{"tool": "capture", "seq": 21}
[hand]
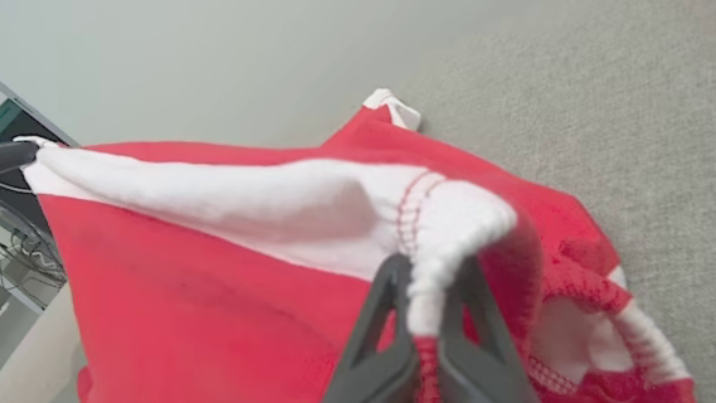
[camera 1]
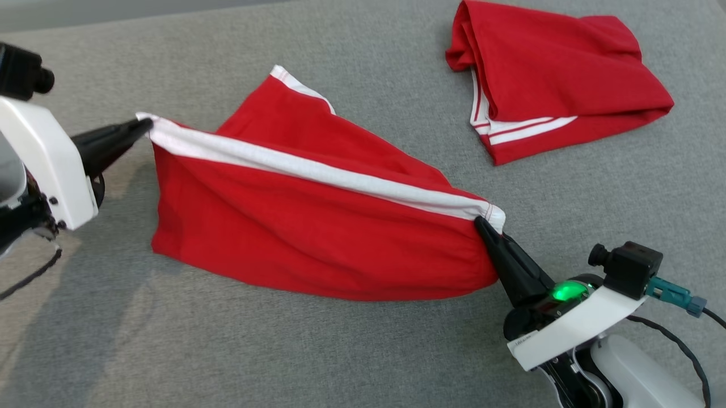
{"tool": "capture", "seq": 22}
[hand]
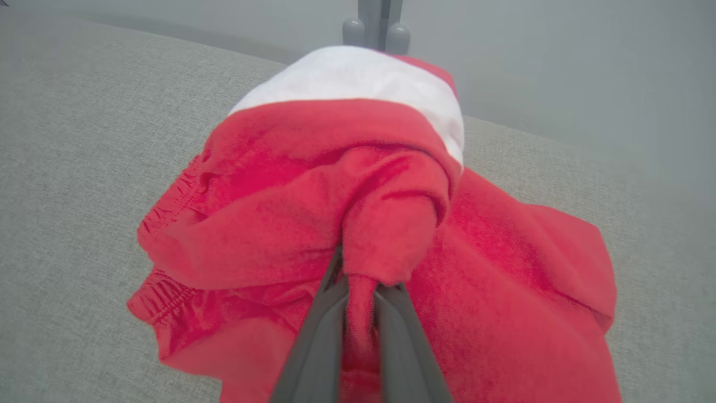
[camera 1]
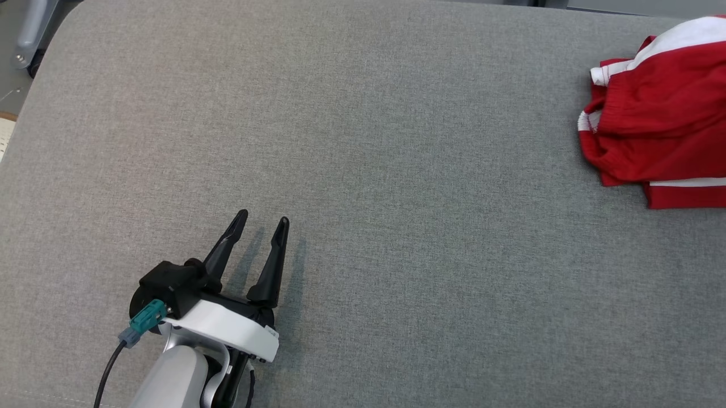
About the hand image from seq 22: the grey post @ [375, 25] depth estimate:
409 millimetres
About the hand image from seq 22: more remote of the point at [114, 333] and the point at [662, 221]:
the point at [662, 221]
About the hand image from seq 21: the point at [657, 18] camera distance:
241 millimetres
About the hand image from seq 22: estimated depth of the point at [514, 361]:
139 millimetres
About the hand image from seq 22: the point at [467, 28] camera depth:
376 millimetres
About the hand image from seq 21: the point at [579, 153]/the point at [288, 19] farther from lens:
the point at [288, 19]
